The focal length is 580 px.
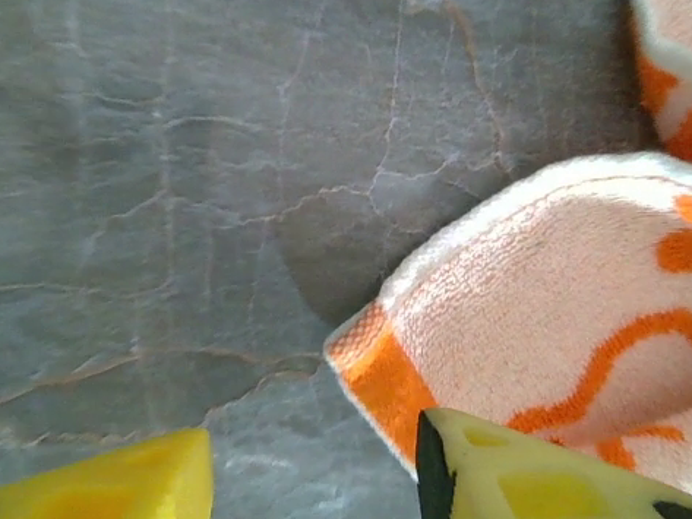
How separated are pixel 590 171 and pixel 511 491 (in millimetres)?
77

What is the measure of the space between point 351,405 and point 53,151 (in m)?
0.079

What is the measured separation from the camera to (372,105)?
0.379 ft

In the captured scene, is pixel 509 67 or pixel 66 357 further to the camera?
pixel 509 67

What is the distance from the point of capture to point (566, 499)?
0.074 metres

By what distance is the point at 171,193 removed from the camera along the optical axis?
0.105 m

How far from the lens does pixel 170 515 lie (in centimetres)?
7.1

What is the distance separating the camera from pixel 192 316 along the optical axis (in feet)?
0.364

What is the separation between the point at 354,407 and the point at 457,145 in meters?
0.061

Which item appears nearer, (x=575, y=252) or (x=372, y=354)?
(x=372, y=354)

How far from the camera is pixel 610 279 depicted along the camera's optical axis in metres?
0.142

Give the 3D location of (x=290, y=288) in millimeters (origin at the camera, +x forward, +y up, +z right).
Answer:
(117, -6, -11)

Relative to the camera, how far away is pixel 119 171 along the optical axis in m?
0.101

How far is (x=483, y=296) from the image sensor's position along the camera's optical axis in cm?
13.1

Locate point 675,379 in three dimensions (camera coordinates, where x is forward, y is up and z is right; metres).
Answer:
(0.155, -0.031, 0.084)

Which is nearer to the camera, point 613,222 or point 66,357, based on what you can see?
point 66,357

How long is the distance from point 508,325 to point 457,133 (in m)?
0.045

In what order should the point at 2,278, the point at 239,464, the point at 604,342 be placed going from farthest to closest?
the point at 604,342, the point at 239,464, the point at 2,278

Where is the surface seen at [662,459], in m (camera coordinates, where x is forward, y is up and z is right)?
(0.132, -0.043, 0.068)

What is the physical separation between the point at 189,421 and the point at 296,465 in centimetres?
2.6

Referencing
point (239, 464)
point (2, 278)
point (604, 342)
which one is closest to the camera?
point (2, 278)

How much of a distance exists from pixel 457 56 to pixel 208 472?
0.305 feet

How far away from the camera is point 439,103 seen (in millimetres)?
121
